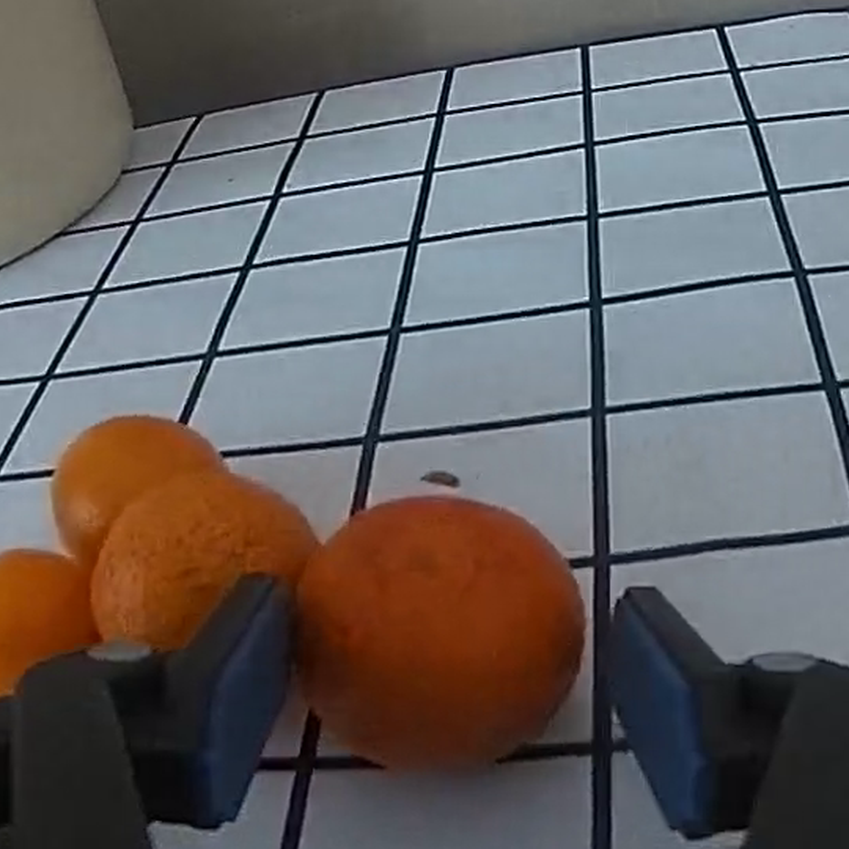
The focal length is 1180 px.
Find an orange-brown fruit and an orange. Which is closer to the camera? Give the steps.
Orange-brown fruit: at (183, 540), depth ≈ 16.8 cm
Orange: at (437, 645), depth ≈ 13.9 cm
Compare the depths: 13.9 < 16.8
Answer: orange
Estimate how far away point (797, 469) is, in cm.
20.6
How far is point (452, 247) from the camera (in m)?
0.300
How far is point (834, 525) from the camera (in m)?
0.193
